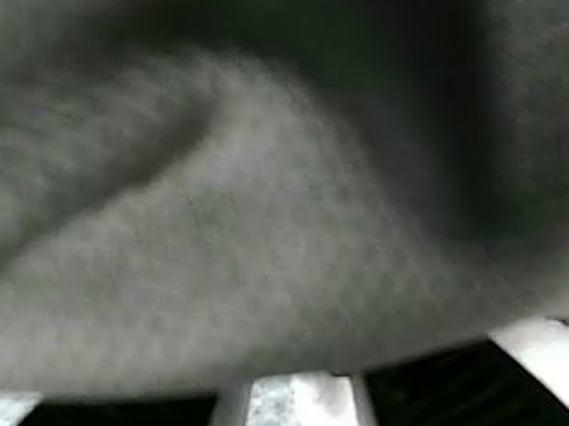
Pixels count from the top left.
Distance between pixel <171, 200> and pixel <377, 236> please
(in centimetres) Return JSON.

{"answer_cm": 1.7}

More than 3 centimetres between the camera and pixel <81, 74>? Return JSON.

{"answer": true}

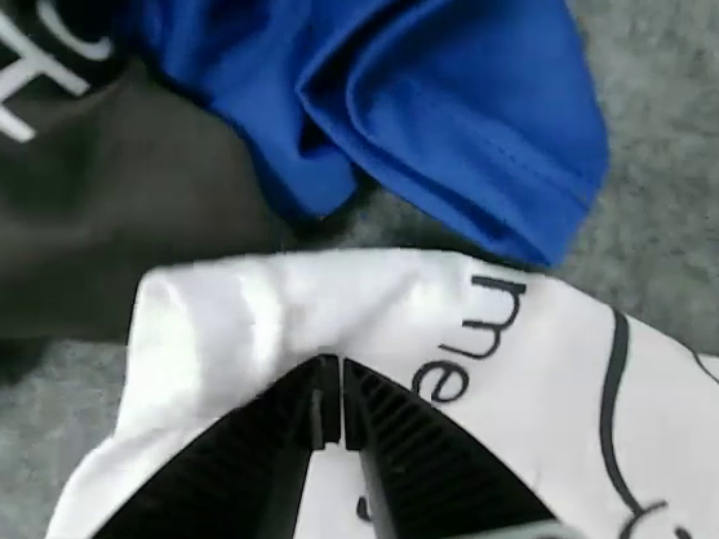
Distance between the blue shirt at <405, 92> and the dark shirt at <83, 194> please
(in centimetres) Return JSON.

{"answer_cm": 6.0}

More than 20 centimetres between the camera and the dark shirt at <83, 194>? Return JSON.

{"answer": false}

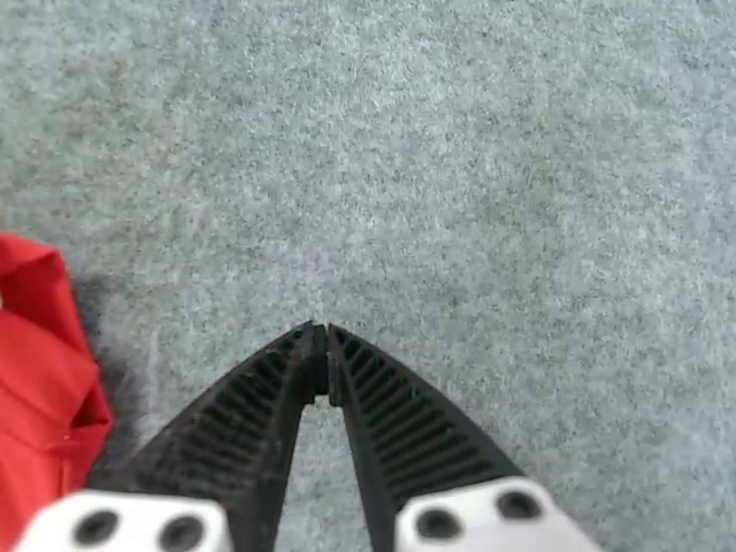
Distance between pixel <334, 535> and the grey felt counter at <518, 173> please
(in centimetres) Return JSON.

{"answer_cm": 13.6}

More than 11 centimetres between the camera and pixel <127, 202>? Return JSON.

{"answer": true}

